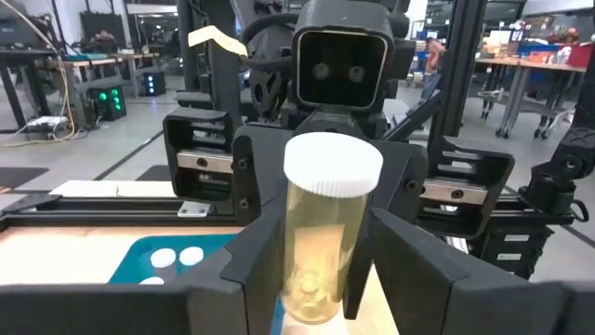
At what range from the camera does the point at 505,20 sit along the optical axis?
434.7 centimetres

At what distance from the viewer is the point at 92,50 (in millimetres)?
4364

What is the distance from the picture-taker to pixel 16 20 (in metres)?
3.27

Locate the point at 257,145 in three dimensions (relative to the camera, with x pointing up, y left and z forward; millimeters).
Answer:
(12, 21, 148)

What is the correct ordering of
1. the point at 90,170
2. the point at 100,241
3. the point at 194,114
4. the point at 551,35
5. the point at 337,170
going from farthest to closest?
the point at 551,35 → the point at 90,170 → the point at 100,241 → the point at 194,114 → the point at 337,170

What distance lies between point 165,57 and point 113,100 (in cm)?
139.1

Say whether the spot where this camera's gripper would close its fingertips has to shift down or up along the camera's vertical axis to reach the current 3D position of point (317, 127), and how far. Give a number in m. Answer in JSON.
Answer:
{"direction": "up", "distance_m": 0.042}

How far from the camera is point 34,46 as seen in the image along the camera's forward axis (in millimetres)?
3436

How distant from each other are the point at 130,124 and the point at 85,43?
136.3 cm

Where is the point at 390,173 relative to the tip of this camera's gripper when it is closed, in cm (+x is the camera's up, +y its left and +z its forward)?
(1.8, -3.2, 3.1)

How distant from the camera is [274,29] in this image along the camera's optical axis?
1.013ft

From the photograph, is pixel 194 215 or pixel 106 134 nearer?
pixel 194 215

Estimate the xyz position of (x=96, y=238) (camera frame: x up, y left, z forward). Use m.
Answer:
(-0.109, 0.328, 0.480)

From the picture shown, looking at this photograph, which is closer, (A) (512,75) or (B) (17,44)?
(B) (17,44)

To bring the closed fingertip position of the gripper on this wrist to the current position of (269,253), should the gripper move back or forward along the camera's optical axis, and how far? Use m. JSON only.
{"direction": "back", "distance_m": 0.029}

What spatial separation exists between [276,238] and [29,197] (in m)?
0.67

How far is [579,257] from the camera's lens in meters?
1.83

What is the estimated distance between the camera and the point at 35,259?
17.01 inches

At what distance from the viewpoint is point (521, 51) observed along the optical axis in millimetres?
3808

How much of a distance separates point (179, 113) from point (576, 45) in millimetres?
4356

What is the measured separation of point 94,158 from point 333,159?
3.62 metres

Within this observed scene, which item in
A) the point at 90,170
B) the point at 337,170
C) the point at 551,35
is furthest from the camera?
the point at 551,35

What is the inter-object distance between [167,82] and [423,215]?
6018mm

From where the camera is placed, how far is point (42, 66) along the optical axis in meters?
3.45

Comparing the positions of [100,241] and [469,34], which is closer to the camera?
[469,34]

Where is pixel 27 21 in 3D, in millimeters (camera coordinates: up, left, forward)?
(1626, 2982, 3270)

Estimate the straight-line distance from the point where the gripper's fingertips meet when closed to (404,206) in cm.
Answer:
5.6
